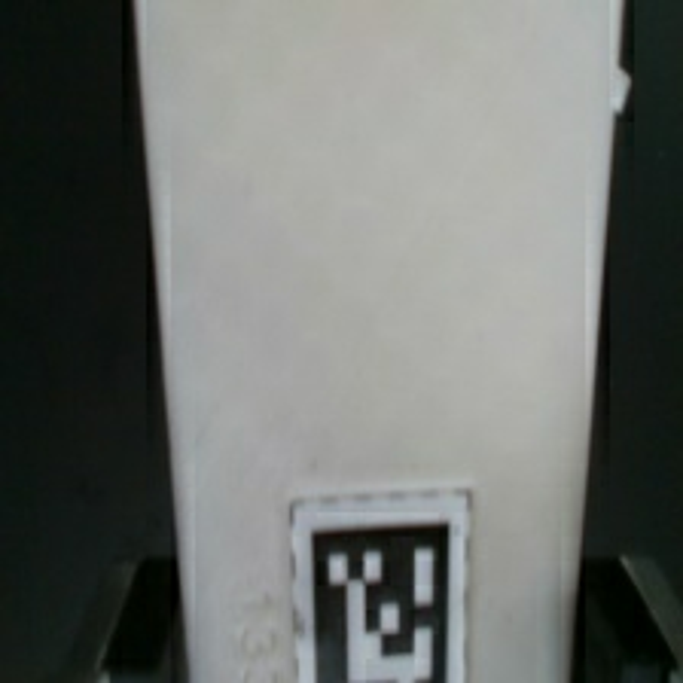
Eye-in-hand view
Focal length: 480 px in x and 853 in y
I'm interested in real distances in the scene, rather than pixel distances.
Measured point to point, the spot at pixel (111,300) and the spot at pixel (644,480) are 282 mm apart.
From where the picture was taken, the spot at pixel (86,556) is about 244 mm away.
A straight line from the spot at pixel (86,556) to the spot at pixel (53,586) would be 20 mm long.
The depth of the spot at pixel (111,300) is 223 mm.
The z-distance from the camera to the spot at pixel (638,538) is 272 mm.
